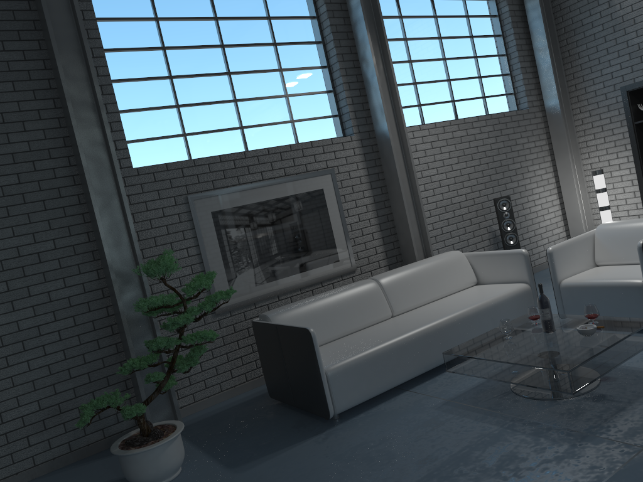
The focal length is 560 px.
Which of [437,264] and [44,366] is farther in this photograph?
[437,264]

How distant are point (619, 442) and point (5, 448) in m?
3.75

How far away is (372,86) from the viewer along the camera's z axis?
17.8 ft

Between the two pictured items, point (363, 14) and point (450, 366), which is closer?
point (450, 366)

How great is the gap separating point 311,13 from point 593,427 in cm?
450

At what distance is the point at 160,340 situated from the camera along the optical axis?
10.3ft

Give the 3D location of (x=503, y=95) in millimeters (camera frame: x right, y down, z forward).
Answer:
(2300, -1847, 7044)

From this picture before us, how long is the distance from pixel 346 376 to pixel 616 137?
16.5 feet

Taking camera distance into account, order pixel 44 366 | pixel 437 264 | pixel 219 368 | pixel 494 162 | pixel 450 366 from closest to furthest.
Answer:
pixel 450 366 < pixel 44 366 < pixel 219 368 < pixel 437 264 < pixel 494 162

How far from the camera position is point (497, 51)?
7064 millimetres

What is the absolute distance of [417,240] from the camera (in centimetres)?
559

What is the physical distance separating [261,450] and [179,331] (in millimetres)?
922

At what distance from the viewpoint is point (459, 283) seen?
501 cm

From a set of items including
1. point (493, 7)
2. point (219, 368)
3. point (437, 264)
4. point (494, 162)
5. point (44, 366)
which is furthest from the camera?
point (493, 7)

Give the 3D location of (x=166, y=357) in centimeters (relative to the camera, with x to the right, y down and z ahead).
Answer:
(-114, 86, 409)

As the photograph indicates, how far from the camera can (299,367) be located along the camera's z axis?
372 cm

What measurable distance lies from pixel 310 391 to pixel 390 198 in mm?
2490

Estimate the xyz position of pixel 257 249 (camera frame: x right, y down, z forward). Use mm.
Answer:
(-562, 74, 4858)

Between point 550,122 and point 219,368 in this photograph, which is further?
point 550,122

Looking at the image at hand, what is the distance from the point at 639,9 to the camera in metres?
6.18

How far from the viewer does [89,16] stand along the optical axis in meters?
4.25

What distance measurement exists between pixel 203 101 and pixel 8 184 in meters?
1.75

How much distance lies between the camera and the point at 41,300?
3.95 m
